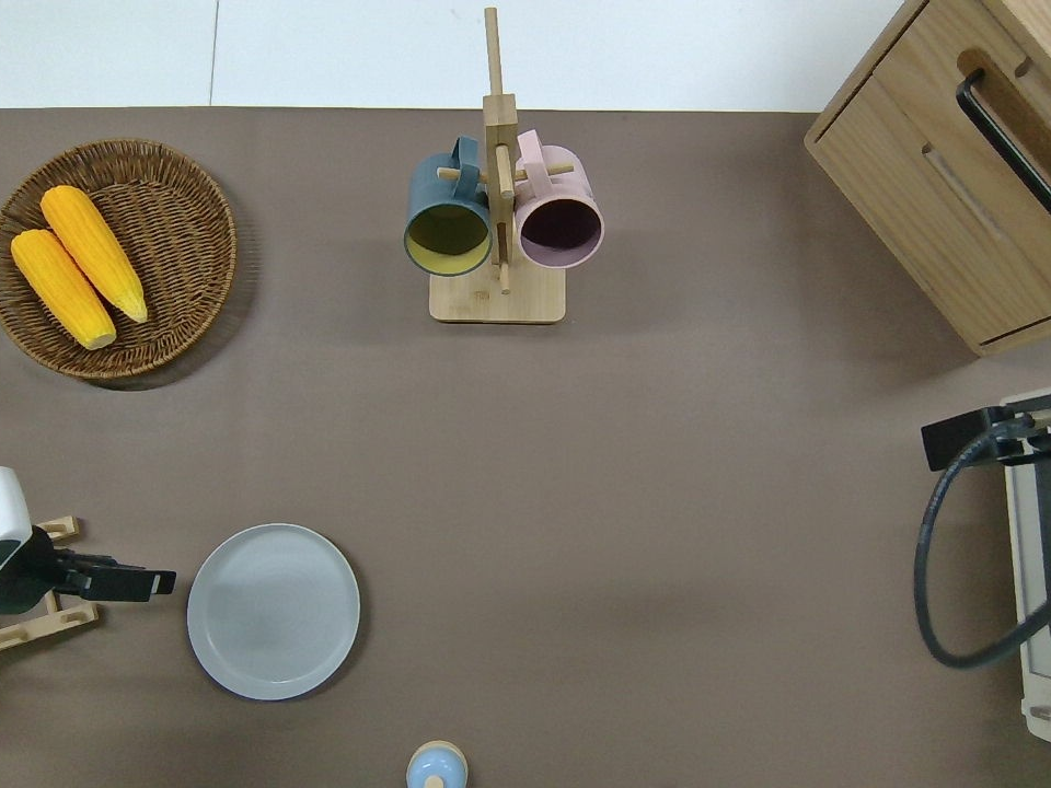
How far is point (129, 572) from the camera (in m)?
0.653
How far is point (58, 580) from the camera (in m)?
0.630
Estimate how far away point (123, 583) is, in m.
0.648
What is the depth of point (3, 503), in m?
0.559
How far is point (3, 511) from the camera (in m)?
0.555
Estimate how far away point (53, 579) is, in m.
0.626
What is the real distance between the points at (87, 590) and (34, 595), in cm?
3.8
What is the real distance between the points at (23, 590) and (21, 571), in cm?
1.6
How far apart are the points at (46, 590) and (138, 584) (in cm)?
6.9
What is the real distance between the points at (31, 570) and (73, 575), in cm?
3.7
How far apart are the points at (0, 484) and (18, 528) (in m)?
0.040
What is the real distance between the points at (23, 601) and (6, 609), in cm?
1.2
